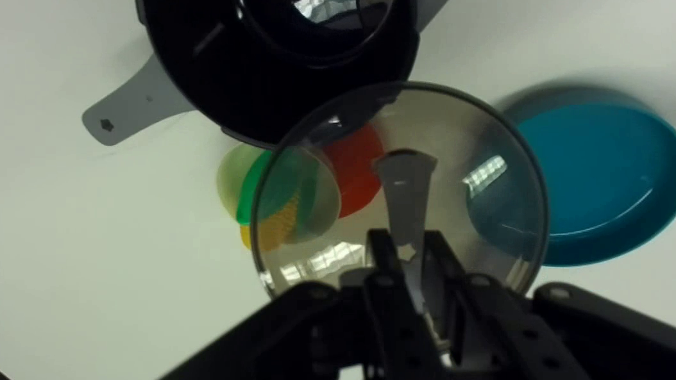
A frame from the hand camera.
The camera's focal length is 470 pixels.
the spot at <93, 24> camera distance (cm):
29.1
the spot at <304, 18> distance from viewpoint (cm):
26.4
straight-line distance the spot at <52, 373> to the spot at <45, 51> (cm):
40.9
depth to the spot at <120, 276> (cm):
42.1
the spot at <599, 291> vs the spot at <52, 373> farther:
spot at <52, 373>
